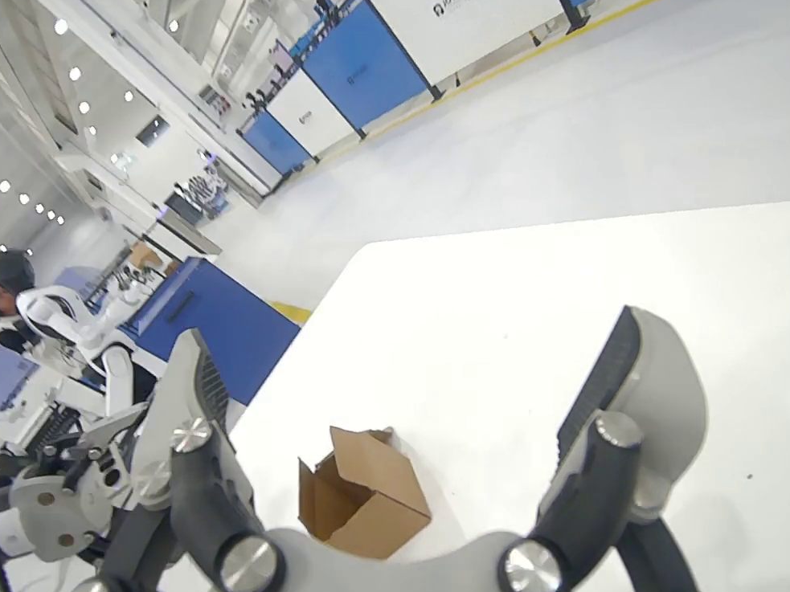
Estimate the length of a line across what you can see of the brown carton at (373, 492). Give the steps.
Real size: about 13.5 cm
Endpoints: (299, 492), (422, 492)
Size in pixels = 422 - 299 = 123 px
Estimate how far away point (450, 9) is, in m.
2.948
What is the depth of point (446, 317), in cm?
55.6
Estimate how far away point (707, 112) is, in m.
1.376
